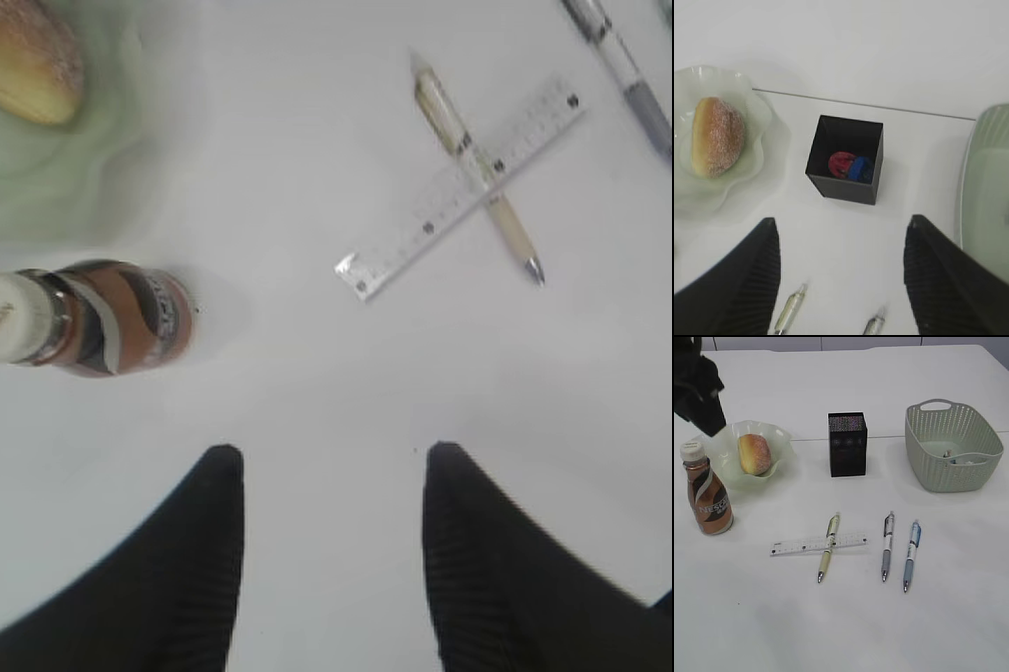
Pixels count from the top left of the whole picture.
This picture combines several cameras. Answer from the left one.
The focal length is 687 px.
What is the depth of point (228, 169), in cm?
40.1
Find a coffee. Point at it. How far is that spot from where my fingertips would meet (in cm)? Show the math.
Where the fingertips would meet: pixel (335, 493), depth ~ 12.0 cm
Coffee: pixel (84, 315), depth ~ 27.5 cm
Ahead = object depth - fingertip depth = 27.5 - 12.0 = 15.5 cm
Right of the fingertips ~ -9.7 cm
Down from the fingertips ~ -3.0 cm
Distance = sqrt(ahead**2 + right**2 + down**2) = sqrt(15.5**2 + (-9.7)**2 + (-3.0)**2) = 18.5 cm
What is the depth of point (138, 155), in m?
0.407
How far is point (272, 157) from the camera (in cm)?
39.9
